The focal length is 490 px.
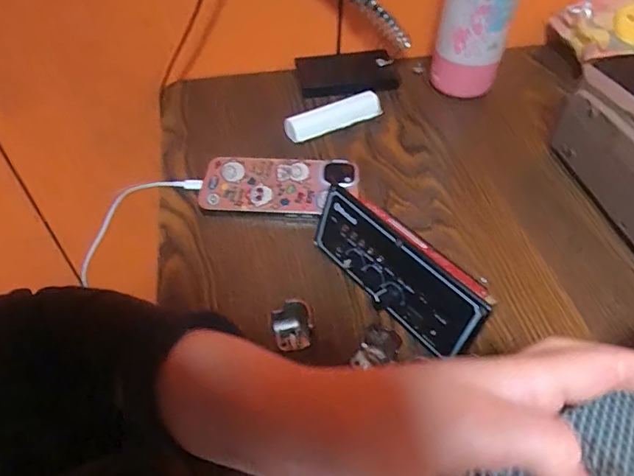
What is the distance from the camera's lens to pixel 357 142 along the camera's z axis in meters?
0.502

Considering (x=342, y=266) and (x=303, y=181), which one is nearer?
(x=342, y=266)

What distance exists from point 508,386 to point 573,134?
366mm

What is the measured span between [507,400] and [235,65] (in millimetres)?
629

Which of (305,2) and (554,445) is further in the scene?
(305,2)

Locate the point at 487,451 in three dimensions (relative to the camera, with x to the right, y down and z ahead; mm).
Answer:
(48, 60, 139)

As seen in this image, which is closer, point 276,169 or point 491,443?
point 491,443

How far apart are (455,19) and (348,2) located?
107 millimetres

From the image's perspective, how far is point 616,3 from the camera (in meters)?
0.567

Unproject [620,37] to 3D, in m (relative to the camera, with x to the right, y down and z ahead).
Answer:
(0.334, -0.220, 0.543)

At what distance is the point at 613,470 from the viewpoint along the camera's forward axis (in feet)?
0.540

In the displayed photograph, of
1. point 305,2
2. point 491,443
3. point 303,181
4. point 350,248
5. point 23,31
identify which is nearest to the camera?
point 491,443

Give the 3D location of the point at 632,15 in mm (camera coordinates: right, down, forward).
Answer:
(354, -251, 555)

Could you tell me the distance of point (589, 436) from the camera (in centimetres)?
17.0

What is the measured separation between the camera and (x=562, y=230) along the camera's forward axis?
43.6cm

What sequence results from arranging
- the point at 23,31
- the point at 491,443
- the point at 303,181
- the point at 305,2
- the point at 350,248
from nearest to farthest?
the point at 491,443, the point at 350,248, the point at 303,181, the point at 23,31, the point at 305,2

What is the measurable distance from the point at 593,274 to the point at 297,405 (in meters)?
0.338

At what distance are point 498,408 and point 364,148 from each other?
379mm

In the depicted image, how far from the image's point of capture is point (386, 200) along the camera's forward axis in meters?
0.446

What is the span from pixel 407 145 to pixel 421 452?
389 mm

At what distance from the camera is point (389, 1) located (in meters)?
0.617

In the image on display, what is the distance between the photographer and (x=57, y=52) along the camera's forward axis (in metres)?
0.528

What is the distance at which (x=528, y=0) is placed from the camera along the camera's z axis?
2.019ft
